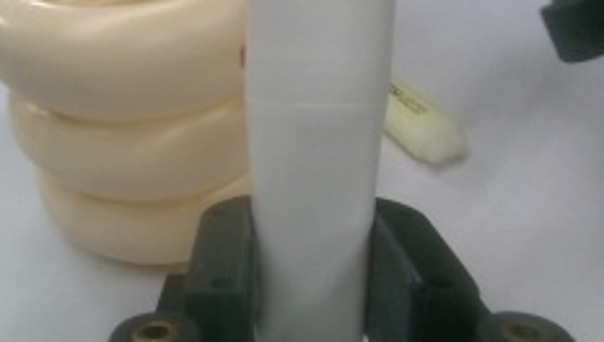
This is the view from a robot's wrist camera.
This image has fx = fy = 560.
- Note to self: check how much farther point (102, 327) is from the camera than the white tube near (314, 159). [cm]
- 10.3 centimetres
- Can you tell if point (265, 327) is closer to the camera than point (587, 195)?
- yep
- Is point (444, 141) less than 11 centimetres away from where the picture was taken?
- nope
- the depth at point (185, 185)? [cm]
- 17.8 centimetres
- Looking from the camera, how much further away is point (149, 110) than point (346, 286)? [cm]
- 7.0 centimetres
